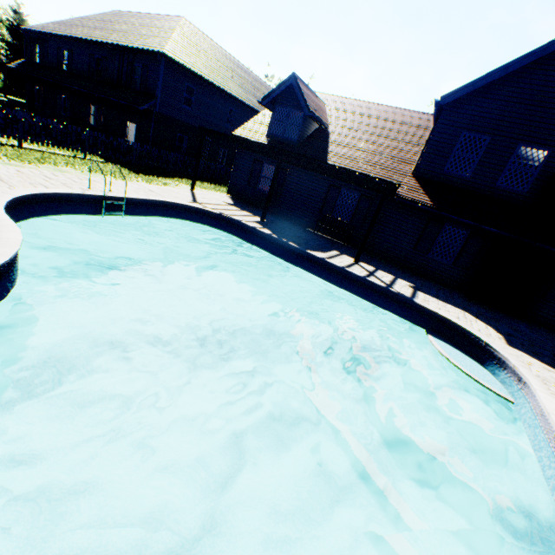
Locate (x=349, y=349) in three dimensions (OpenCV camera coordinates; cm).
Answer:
(220, 220, 845)

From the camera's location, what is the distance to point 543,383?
20.1ft

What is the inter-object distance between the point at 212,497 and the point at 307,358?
439cm

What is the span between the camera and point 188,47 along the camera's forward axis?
70.3 ft

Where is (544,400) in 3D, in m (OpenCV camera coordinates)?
(5.12, 2.36, 5.33)

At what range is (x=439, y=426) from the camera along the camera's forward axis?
19.8 ft

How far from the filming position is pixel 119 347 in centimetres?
670

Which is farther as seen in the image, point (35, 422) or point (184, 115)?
point (184, 115)

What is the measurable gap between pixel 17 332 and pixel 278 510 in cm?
561

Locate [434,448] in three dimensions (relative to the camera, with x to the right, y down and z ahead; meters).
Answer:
(3.31, 3.60, 5.84)

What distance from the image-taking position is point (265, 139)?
626 inches

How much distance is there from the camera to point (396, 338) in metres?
9.04

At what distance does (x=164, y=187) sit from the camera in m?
13.4

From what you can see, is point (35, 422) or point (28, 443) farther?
point (35, 422)

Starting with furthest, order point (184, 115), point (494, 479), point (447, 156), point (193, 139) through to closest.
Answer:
point (193, 139)
point (184, 115)
point (447, 156)
point (494, 479)

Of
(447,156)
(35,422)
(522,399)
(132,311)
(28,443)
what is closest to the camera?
(28,443)

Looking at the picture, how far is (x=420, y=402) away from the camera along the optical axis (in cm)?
632

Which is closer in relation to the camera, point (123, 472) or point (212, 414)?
point (123, 472)

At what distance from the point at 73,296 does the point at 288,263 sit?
695cm

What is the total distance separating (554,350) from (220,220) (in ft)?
40.8

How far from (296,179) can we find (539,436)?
541 inches

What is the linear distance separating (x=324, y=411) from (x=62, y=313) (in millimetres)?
7046

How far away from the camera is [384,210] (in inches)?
526
